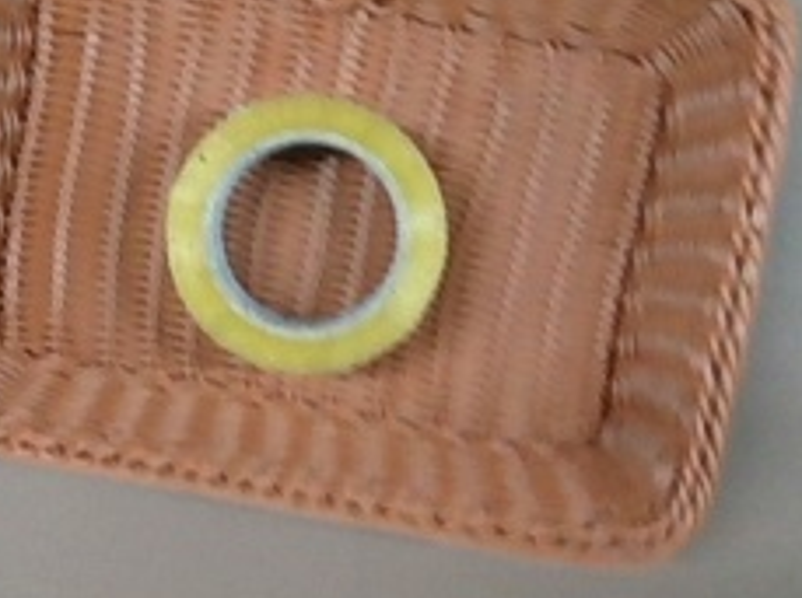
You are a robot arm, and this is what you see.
Input: When carrying the brown basket at (590, 82) past obstacles, does the arm need less clearance than with the tape at (232, 316)?
Output: no
Input: Which would use up less space in a suitcase: the tape at (232, 316) or the brown basket at (590, 82)?
Output: the tape
Input: If this photo were cut into a left photo and a right photo, which one, right or left, would the brown basket at (590, 82) mostly fit into?
Output: right
